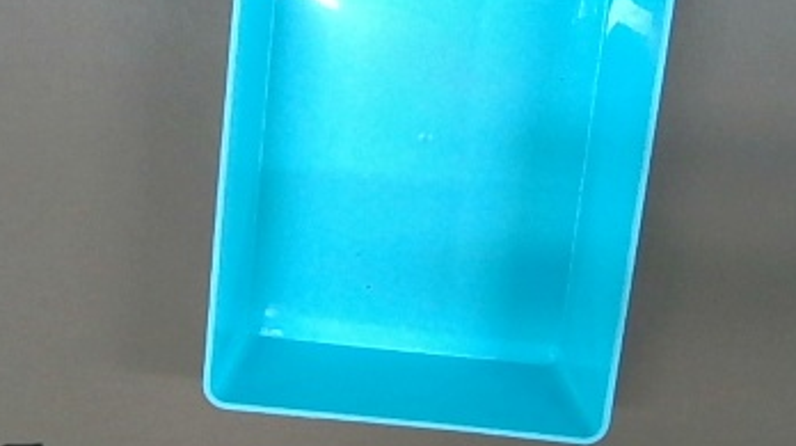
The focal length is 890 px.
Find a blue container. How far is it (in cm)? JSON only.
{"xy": [451, 30], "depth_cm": 59.1}
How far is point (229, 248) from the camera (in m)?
0.539
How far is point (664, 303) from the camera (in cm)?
61.8
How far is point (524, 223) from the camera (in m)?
0.610
